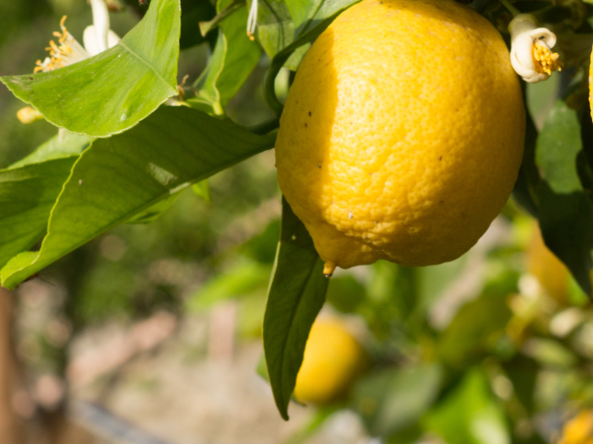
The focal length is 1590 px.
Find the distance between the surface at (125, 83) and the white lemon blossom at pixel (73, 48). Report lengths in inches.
I get 3.9 inches.
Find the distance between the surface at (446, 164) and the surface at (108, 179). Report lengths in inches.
I get 2.9 inches.
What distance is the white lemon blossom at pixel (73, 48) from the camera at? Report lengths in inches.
Looks like 17.0 inches.
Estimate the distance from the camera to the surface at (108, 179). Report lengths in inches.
Approximately 13.4 inches.
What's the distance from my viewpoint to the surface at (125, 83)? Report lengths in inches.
Its depth is about 13.3 inches.
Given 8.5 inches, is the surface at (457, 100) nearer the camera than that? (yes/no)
No.
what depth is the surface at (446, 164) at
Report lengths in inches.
The camera is 13.8 inches from the surface at (446, 164).
